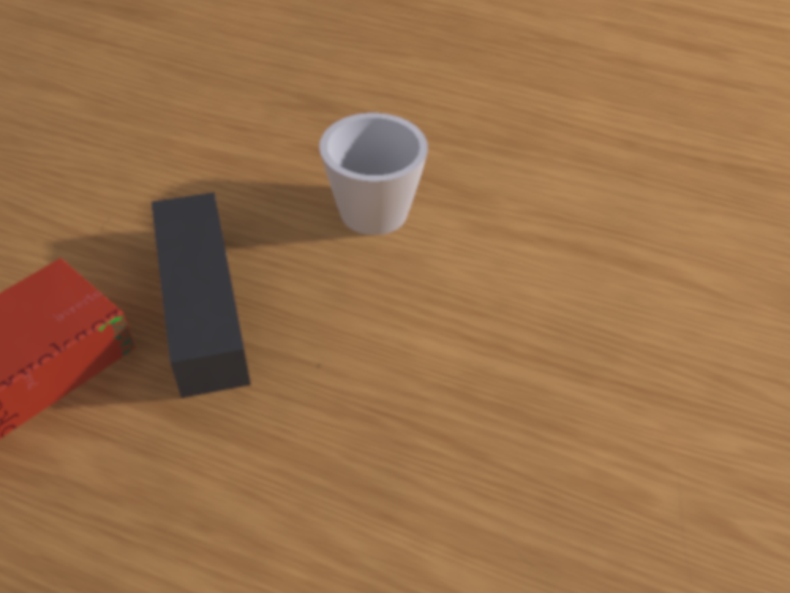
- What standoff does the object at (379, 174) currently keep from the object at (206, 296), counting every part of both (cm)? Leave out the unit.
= 4.8
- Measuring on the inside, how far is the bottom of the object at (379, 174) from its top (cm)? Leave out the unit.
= 3.2
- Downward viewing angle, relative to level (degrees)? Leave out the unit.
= 48
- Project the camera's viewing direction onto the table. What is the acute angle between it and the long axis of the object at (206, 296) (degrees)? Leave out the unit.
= 16
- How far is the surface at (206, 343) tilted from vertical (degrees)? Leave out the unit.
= 90
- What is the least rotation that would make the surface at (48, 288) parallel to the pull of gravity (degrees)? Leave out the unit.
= 90
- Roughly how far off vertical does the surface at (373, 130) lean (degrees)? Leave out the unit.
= 10
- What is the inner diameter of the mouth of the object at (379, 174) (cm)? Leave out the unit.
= 3.9
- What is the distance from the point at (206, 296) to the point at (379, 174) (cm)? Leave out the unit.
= 11.1
